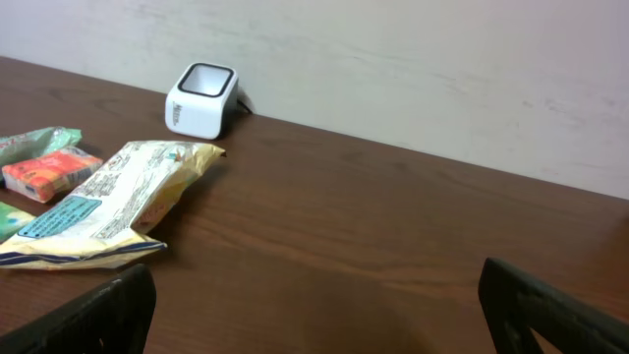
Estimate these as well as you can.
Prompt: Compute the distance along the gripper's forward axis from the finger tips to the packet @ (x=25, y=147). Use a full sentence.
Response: For the fingertips to be even with the packet @ (x=25, y=147), the arm must advance 25cm.

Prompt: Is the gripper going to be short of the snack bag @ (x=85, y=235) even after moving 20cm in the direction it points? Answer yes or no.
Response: No

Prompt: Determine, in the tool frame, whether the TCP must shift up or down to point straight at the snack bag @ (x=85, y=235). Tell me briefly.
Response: Move down.

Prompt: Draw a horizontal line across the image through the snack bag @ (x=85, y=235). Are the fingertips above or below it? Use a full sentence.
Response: The fingertips appear below the snack bag @ (x=85, y=235) in the image.

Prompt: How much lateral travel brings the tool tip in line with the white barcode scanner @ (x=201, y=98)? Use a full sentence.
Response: Seen from the wrist camera, the white barcode scanner @ (x=201, y=98) is offset from the fingertips by 17cm left.

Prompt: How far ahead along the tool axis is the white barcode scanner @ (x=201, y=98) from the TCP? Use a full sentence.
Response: Ignoring sideways offset, the white barcode scanner @ (x=201, y=98) is ahead of the fingertips along the approach axis by 42cm.

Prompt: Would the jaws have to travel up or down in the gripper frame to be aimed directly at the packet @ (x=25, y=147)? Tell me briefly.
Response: It's down.

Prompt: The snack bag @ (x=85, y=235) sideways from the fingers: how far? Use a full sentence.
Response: To be in line with the snack bag @ (x=85, y=235), the fingertips should slide 18cm left.

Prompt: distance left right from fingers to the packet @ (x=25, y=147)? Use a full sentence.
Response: The left/right gap between the gripper fingers and the packet @ (x=25, y=147) measures 32cm left.

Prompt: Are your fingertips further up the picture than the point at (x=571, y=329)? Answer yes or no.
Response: Yes.

